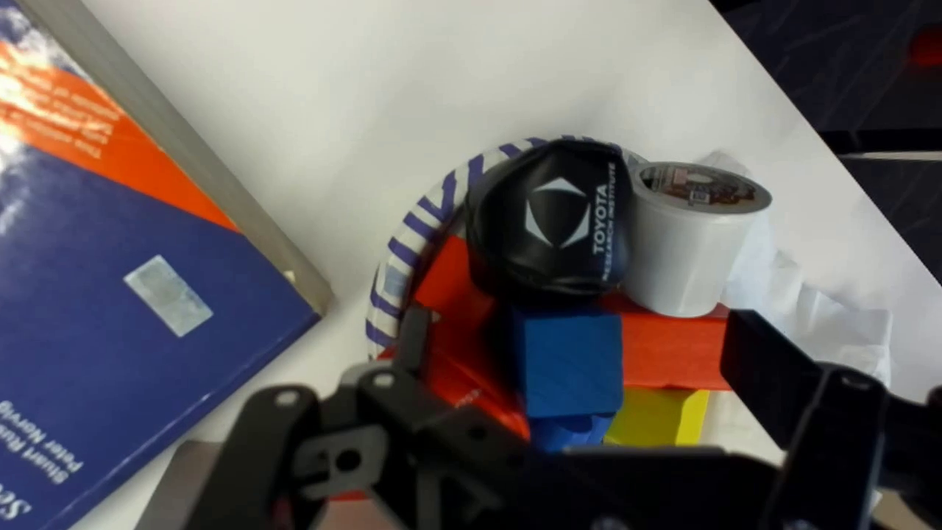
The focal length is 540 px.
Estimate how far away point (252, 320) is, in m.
0.186
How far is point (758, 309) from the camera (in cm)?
27.6
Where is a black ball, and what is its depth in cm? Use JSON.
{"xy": [547, 201], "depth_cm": 16.6}
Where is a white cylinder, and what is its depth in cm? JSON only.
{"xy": [695, 207], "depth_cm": 18.4}
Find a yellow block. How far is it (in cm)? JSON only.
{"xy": [659, 418], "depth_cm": 21.2}
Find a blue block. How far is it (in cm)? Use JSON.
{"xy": [567, 343], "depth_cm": 16.9}
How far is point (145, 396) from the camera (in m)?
0.182
